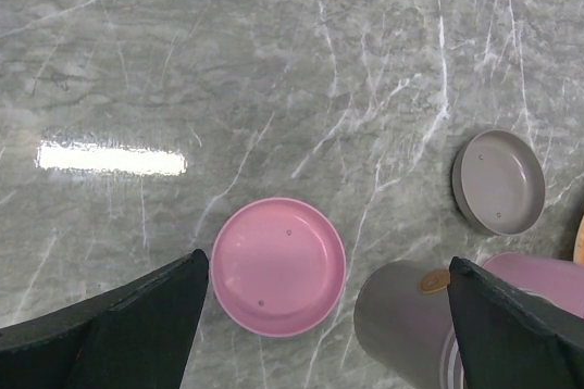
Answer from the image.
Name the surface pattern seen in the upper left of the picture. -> Grey marble with pale veins
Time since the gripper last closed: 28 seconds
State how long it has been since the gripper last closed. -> It has been 28 seconds since the gripper last closed.
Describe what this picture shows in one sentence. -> Two dark gripper fingers reach over a grey marbled surface holding a round pink lid-like dish, a smaller round grey one, and grey and pink cup-like containers.
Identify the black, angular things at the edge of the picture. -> The gripper's fingers
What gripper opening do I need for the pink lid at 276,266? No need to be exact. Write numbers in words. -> eleven centimetres
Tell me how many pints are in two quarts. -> Four pints
